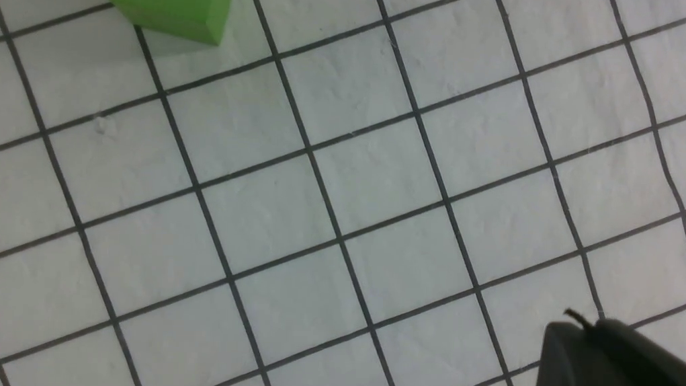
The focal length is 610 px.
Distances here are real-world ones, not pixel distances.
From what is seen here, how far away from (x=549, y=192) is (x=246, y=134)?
0.132m

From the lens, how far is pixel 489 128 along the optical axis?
26.0cm

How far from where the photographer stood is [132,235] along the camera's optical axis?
9.58 inches

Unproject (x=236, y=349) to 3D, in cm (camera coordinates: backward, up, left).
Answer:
(-24.4, -6.3, 4.3)

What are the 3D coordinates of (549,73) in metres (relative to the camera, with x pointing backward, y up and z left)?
(-0.264, 0.052, -0.090)

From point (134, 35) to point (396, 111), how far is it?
11.0 cm

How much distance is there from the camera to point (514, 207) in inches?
10.21

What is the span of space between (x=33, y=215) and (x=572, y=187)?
222 millimetres

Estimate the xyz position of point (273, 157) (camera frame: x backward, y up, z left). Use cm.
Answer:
(-25.1, 1.5, 2.9)

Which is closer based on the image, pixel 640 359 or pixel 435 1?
pixel 640 359

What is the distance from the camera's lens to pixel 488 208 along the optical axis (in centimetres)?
25.8

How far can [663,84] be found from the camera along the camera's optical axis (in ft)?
0.884

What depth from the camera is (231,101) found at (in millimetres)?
250

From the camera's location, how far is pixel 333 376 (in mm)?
248

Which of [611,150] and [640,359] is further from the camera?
[611,150]

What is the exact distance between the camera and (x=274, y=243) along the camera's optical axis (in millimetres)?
248

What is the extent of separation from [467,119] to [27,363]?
0.203m

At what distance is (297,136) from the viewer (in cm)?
25.2

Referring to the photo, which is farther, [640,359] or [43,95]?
[43,95]

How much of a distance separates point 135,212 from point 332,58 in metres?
0.102

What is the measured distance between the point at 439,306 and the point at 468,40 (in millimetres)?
114
